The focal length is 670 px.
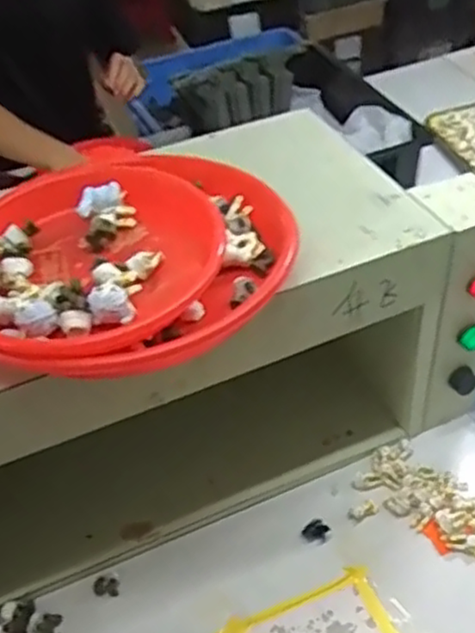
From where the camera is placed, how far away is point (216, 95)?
1.420 meters

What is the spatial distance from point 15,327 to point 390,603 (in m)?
0.443

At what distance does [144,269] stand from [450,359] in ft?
1.225

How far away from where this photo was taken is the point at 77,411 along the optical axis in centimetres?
57.3

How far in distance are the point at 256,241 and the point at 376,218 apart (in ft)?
0.396

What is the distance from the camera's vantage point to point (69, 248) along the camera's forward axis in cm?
62.8

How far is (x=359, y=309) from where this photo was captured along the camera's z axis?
644 millimetres

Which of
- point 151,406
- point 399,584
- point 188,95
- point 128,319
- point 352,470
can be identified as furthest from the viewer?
point 188,95

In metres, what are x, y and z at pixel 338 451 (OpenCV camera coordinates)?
(0.124, 0.165, 0.801)

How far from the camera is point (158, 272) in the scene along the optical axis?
590 millimetres

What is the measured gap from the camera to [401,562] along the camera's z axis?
2.236 feet

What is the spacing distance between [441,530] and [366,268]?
11.88 inches

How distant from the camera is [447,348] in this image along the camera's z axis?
0.739 m

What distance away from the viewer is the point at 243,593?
671 millimetres

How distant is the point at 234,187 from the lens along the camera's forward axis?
688 mm

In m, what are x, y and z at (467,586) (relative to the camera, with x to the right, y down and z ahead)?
(0.242, 0.281, 0.646)

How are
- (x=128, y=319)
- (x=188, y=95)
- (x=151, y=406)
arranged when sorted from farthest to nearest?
(x=188, y=95) → (x=151, y=406) → (x=128, y=319)

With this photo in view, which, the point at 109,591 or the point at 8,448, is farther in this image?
the point at 109,591

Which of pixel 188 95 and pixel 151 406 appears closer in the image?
pixel 151 406

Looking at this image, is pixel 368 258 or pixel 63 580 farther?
pixel 63 580

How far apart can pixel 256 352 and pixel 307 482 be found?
0.242m

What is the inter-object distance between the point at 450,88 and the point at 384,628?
1288 millimetres

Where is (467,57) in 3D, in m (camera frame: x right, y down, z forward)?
(0.509, -0.545, 1.591)
